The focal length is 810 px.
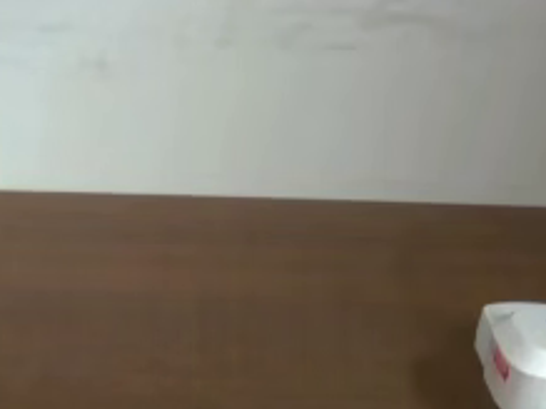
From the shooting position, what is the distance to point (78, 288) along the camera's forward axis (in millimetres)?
490

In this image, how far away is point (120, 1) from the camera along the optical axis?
573mm

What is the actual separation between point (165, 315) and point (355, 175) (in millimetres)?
222

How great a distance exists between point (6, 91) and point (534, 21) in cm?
36.8

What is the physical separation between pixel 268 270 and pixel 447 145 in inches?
7.14

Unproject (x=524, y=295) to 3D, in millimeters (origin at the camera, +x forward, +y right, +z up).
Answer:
(526, 148, -57)

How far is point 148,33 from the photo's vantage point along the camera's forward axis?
58.4cm

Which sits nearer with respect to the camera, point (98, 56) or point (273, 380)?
point (273, 380)

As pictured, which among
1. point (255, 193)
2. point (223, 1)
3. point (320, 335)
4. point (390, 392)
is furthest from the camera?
point (255, 193)

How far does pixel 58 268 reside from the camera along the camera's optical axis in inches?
20.19

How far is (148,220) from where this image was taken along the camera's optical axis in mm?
592

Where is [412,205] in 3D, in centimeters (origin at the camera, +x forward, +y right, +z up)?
(64.3, 10.0, -0.3)

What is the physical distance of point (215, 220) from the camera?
598mm

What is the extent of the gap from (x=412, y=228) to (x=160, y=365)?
248 millimetres

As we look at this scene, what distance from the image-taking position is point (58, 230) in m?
0.564

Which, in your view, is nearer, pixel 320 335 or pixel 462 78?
pixel 320 335

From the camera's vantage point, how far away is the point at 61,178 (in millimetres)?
622

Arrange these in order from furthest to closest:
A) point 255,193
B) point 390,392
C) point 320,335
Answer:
point 255,193 → point 320,335 → point 390,392

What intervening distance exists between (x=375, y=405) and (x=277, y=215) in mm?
226

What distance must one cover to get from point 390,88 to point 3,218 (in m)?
0.292

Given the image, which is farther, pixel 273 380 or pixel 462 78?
pixel 462 78

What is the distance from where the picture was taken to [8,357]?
16.33 inches

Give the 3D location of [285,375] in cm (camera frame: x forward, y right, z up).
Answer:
(42.4, 0.6, -8.9)
